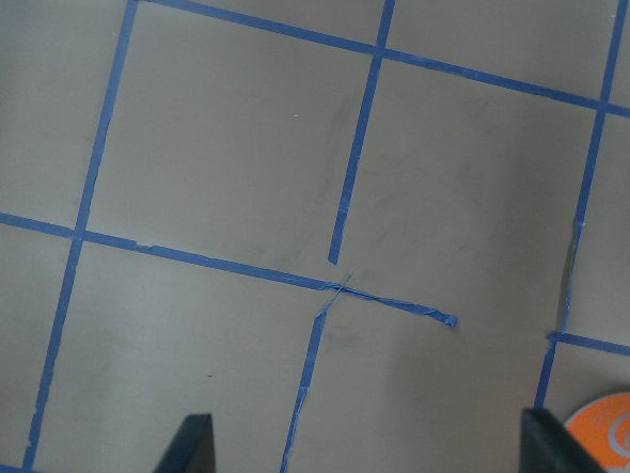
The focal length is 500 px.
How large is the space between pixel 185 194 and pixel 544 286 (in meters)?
0.368

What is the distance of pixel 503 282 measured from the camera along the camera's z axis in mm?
493

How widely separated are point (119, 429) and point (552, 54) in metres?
0.565

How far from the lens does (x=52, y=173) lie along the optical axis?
47.7cm

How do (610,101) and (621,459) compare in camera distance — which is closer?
(621,459)

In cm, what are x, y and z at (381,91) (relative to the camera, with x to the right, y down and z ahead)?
(6.6, -14.4, 49.1)

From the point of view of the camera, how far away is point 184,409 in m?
0.478

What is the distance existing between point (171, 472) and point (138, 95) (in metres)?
0.436

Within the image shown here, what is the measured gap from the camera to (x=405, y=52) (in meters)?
0.492

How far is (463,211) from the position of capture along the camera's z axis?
49.2cm

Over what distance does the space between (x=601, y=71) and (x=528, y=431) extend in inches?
19.09

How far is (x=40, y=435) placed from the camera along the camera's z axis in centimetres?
47.3

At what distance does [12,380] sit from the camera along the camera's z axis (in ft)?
1.552

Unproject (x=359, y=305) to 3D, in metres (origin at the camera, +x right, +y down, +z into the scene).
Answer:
(0.044, 0.068, 0.487)

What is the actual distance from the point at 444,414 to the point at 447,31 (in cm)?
38.2

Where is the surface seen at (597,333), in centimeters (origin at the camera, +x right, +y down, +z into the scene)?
(28.7, 9.9, 49.6)

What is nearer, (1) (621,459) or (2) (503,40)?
(1) (621,459)

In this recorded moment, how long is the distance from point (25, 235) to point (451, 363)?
43.0cm

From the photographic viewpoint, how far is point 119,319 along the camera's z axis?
0.477 meters

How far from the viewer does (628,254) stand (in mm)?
498
